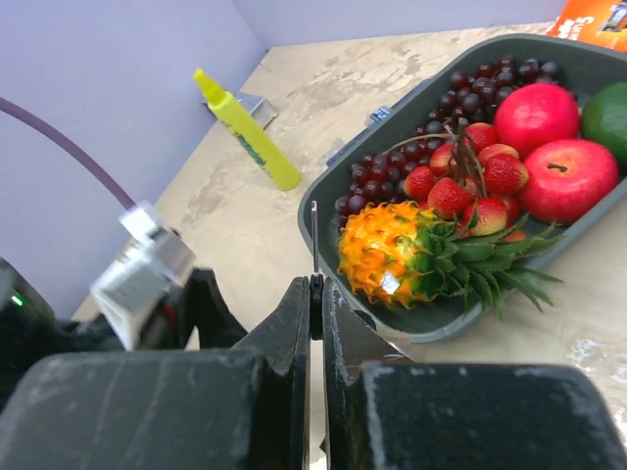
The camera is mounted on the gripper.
### I'd like to know which is nearer the camera: pixel column 516, row 392 or pixel column 387, row 49.
Pixel column 516, row 392

### What is the depth value of pixel column 521, row 85 (inches)?
16.6 inches

### Which one is closer up, pixel column 521, row 23 or pixel column 577, row 352?
Pixel column 577, row 352

### If I'm looking through this camera, how far away is pixel column 107, row 83 (inches)?
26.5 inches

### Pixel column 516, row 392 and pixel column 489, row 251: distance (inches)?
11.0 inches

### Estimate the distance between the camera and pixel column 489, row 251. Use inches.
11.3 inches

